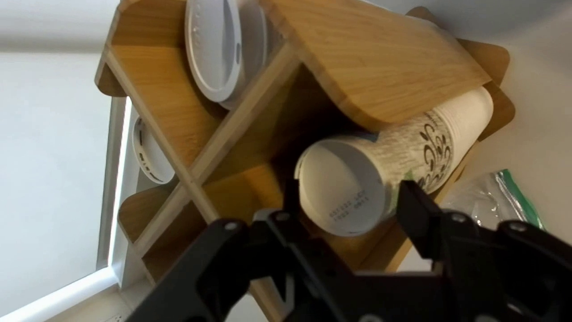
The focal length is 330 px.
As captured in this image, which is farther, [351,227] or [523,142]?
[523,142]

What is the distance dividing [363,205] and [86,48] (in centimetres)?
72.5

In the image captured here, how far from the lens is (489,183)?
1.670 feet

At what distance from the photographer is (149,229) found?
233 mm

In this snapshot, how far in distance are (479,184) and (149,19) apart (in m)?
0.514

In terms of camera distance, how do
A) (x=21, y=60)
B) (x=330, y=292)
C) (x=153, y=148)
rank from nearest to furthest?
(x=330, y=292) < (x=153, y=148) < (x=21, y=60)

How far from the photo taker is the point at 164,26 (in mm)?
216

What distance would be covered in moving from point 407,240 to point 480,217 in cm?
39.0

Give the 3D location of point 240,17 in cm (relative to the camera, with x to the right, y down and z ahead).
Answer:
(-2.4, -7.2, 16.4)

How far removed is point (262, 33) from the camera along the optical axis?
164 mm

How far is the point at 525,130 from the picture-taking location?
0.469 meters

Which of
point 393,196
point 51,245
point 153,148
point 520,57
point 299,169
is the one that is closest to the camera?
point 393,196

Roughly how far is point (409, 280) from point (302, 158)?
117 millimetres

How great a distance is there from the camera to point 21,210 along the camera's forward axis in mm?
796

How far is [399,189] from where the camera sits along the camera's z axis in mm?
165

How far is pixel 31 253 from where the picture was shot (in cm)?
89.4

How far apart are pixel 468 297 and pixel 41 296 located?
1.311 m

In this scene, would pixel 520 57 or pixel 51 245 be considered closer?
pixel 520 57

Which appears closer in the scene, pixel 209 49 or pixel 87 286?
pixel 209 49

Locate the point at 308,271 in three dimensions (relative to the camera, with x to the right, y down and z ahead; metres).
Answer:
(0.005, 0.029, 0.088)

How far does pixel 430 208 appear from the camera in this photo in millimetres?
134

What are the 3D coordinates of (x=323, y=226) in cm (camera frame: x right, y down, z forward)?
(2.2, 3.9, 19.9)

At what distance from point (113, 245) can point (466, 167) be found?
109.6 centimetres
